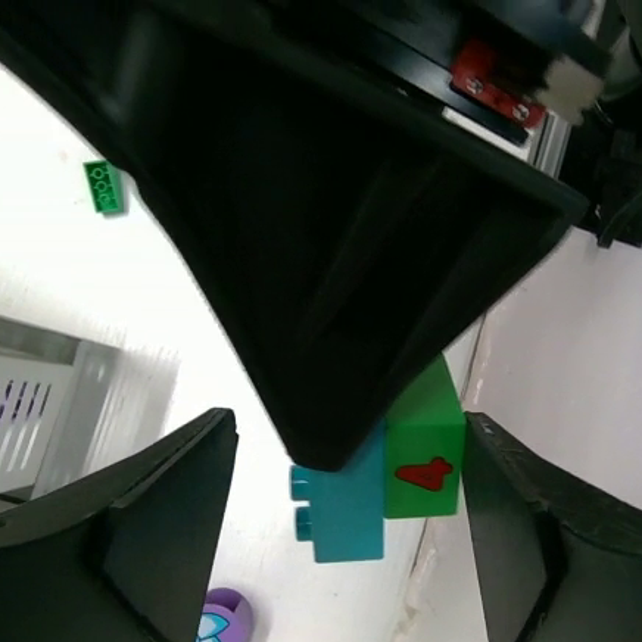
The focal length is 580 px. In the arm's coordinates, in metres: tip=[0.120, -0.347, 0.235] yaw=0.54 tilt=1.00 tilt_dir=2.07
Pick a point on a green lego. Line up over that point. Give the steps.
Green lego: pixel (424, 418)
Going straight down, the gripper lands at: (345, 423)
Offset right in the picture ≈ 0.019 m
Offset up in the picture ≈ 0.002 m
Picture right, in the arm's axes = (cos(yaw), sin(yaw)) = (cos(0.54), sin(0.54)) = (0.858, 0.514)
Picture up, in the arm's axes = (-sin(yaw), cos(yaw)) = (-0.514, 0.858)
Move = offset right · picture right + offset up · picture up = 0.019 · (0.858, 0.514) + 0.002 · (-0.514, 0.858) = (0.015, 0.011) m
Target = tip + move = (0.120, -0.347) + (0.015, 0.011) = (0.135, -0.336) m
Length of the move = √(0.015² + 0.011²) = 0.019 m
Lined up to begin with (within 0.02 m)? 0.019 < 0.02, so yes
